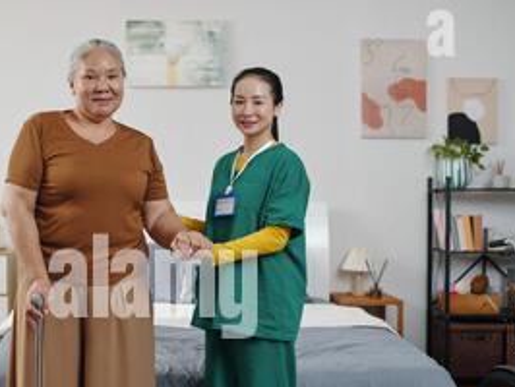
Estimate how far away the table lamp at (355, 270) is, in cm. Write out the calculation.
Endpoints: (355, 247), (355, 294)
True size ≈ 27.0 cm
Apparent size = 294 − 247 = 47 px
Focal length ≈ 1010 px
Depth = focal length × true size ÷ apparent size = 1010 × 27.0 ÷ 47 = 580.2 cm
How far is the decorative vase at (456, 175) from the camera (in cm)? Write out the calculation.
Endpoints: (436, 173), (473, 173)
True size ≈ 20.8 cm
Apparent size = 473 − 436 = 37 px
Depth = focal length × true size ÷ apparent size = 1010 × 20.8 ÷ 37 = 567.8 cm
